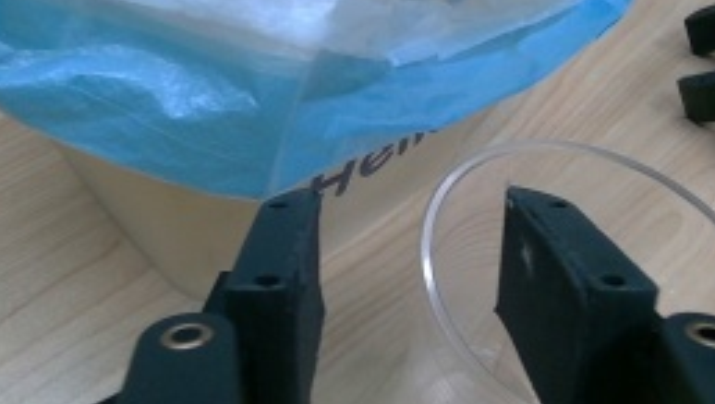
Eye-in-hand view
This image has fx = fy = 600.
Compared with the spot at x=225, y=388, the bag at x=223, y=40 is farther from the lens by 0.028 m.
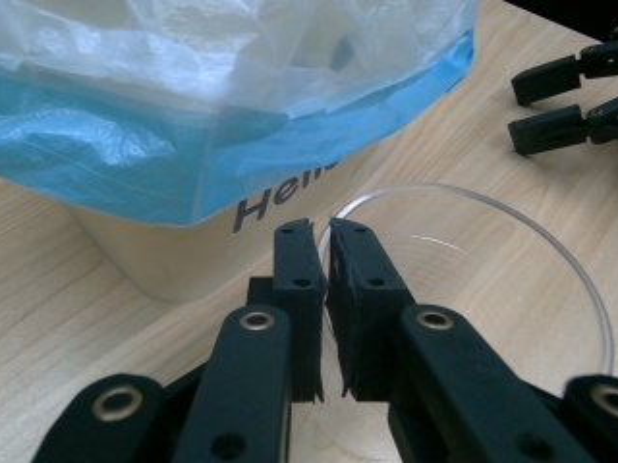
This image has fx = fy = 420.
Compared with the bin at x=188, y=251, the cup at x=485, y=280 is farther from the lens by 0.064 m.
